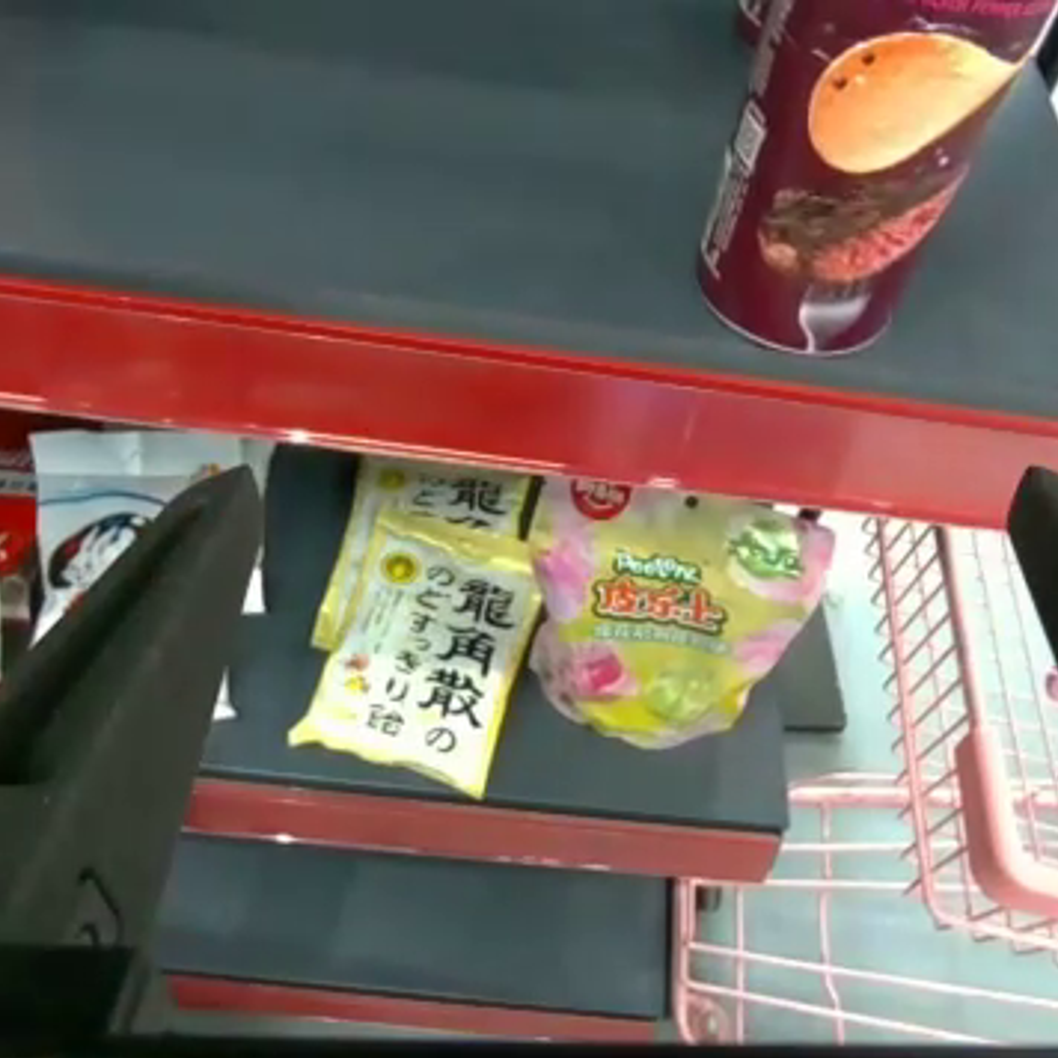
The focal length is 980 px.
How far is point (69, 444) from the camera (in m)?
0.69
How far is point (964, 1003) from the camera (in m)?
1.09
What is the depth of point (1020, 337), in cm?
32.3
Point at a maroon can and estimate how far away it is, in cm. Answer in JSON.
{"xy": [878, 75], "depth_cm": 23.4}
